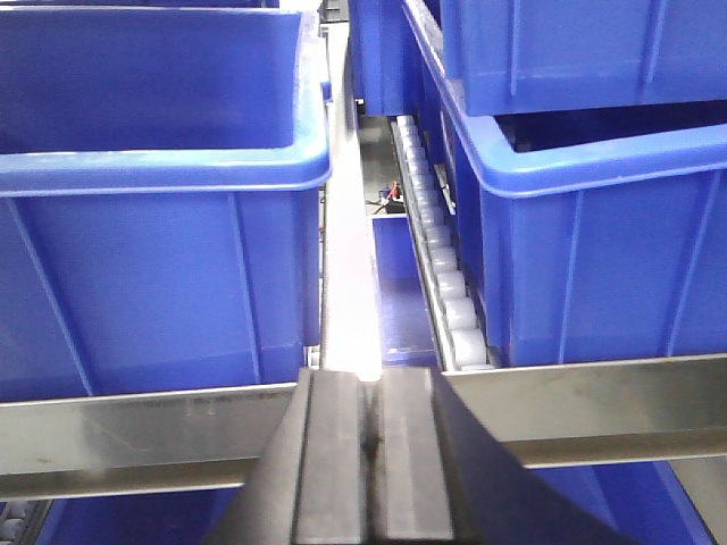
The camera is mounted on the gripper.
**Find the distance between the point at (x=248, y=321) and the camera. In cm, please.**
32.5 centimeters

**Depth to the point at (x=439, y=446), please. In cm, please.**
8.9 centimeters

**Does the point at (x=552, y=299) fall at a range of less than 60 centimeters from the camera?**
yes

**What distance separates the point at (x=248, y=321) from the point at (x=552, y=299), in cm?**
17.7 centimeters

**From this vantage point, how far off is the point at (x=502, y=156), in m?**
0.282 meters

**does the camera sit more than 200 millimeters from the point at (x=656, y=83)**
yes

